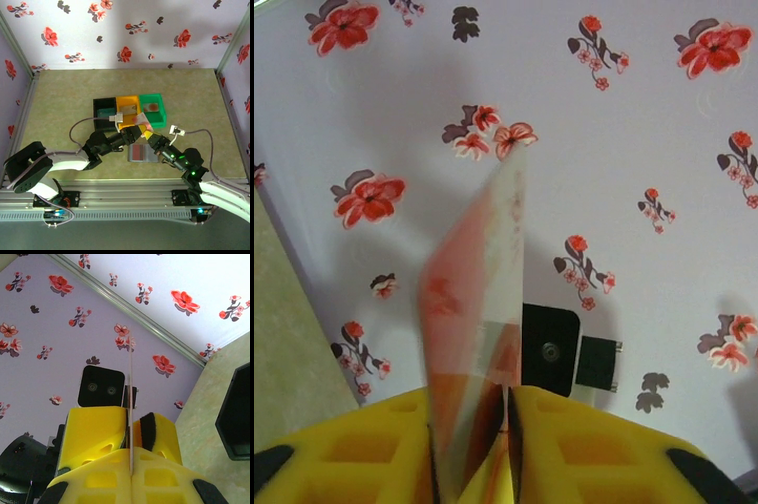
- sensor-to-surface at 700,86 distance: 66.4 centimetres.
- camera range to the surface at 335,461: 6.2 centimetres.
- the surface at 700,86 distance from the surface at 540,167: 27.9 centimetres.
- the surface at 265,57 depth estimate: 62.5 centimetres.
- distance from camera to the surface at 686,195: 66.0 centimetres.
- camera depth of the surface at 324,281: 62.9 centimetres.
